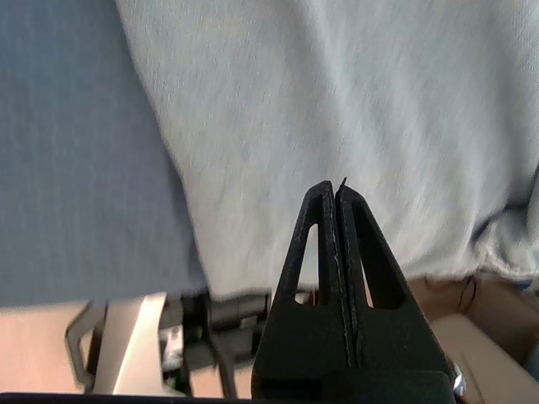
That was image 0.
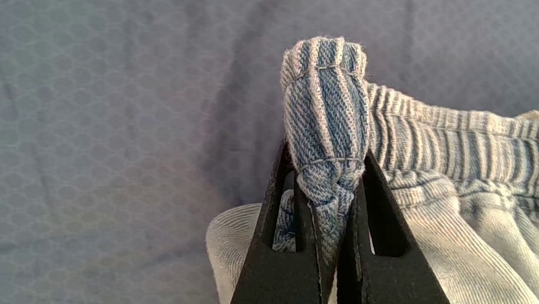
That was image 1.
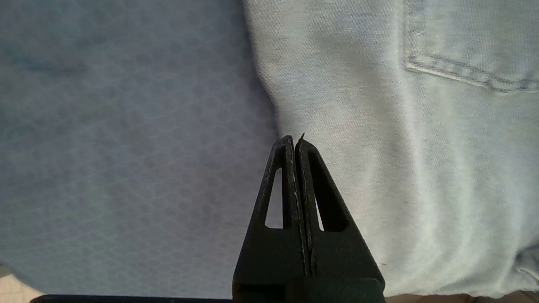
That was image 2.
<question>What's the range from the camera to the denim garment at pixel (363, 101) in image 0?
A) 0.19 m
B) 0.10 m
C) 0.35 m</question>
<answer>A</answer>
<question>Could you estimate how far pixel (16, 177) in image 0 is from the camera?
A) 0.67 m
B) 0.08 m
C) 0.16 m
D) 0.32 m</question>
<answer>C</answer>
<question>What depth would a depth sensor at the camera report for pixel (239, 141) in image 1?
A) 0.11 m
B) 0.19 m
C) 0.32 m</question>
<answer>B</answer>
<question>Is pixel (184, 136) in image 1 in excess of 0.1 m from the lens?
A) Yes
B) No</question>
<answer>A</answer>
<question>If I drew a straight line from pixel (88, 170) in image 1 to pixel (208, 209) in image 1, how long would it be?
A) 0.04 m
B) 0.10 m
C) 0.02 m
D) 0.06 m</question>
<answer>D</answer>
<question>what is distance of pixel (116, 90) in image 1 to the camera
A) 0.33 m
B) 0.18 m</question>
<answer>B</answer>
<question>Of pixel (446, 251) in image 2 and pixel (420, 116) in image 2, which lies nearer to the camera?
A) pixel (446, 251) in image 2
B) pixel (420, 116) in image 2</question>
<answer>B</answer>
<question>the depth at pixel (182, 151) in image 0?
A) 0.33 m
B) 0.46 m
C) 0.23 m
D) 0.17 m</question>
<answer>D</answer>
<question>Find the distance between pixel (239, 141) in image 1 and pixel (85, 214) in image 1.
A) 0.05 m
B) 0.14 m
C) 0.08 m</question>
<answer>C</answer>
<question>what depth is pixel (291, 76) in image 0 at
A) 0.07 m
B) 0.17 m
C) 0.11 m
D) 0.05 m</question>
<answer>B</answer>
